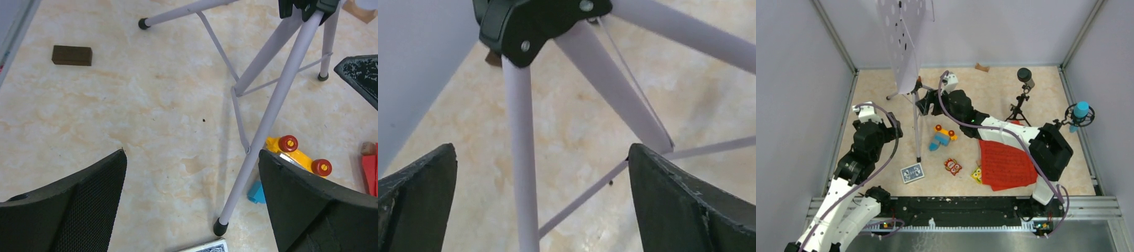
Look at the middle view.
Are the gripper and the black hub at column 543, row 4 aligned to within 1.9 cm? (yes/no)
No
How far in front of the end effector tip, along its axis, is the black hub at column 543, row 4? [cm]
That'd be 4.8 cm.
